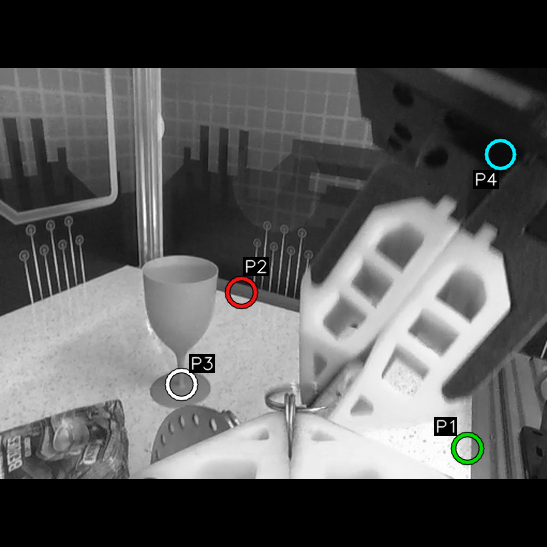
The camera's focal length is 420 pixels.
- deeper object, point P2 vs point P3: point P2
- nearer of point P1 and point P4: point P4
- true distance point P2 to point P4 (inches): 30
